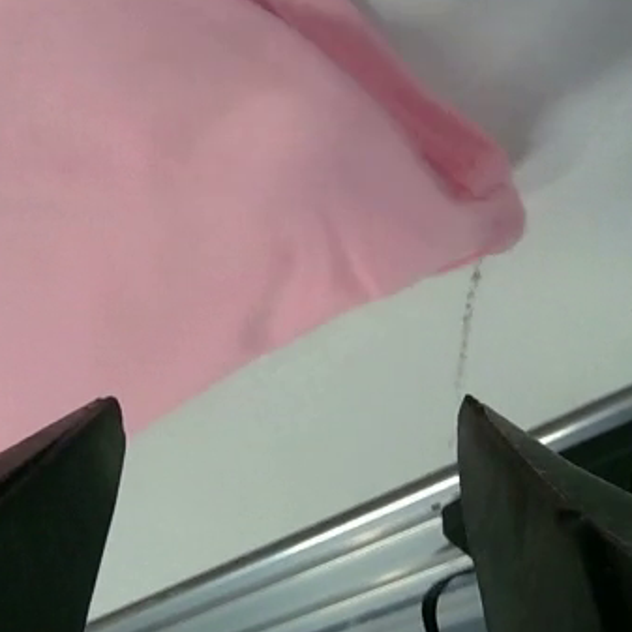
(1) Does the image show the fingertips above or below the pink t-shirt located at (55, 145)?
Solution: below
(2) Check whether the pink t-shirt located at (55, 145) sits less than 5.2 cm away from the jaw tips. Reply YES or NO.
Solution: NO
